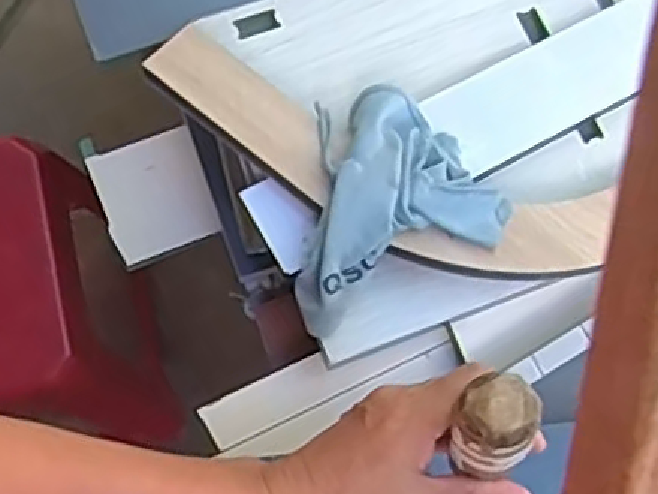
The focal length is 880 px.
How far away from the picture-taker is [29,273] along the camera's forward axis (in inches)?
32.28

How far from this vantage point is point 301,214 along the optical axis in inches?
23.99

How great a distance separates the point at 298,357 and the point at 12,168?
379mm

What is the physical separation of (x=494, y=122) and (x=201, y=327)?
76.8 centimetres

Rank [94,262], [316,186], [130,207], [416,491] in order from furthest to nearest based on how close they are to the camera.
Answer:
[94,262] > [130,207] > [316,186] > [416,491]

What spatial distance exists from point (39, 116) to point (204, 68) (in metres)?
0.831

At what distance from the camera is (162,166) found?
2.295 feet

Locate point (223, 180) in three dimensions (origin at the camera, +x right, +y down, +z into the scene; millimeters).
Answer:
(-79, -50, 666)

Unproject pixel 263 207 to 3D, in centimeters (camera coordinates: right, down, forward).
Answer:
(-4.5, -2.8, 61.4)

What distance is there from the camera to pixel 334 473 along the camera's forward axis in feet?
1.255

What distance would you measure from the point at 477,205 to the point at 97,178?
0.303m

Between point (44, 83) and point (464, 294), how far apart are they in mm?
974

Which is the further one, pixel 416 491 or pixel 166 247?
pixel 166 247

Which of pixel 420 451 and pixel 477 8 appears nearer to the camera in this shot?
pixel 420 451

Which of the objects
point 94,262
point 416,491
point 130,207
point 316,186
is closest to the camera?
point 416,491

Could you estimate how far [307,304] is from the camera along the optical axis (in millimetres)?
583

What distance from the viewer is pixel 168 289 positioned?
130.2 centimetres

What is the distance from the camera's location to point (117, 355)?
1.316 m

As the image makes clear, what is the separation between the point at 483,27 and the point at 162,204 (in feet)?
0.947

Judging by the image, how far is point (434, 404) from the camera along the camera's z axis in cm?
39.2

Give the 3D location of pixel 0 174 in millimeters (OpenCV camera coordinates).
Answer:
(-311, -69, 837)

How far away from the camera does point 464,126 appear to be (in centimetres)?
64.5

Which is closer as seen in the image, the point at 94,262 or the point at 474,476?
the point at 474,476
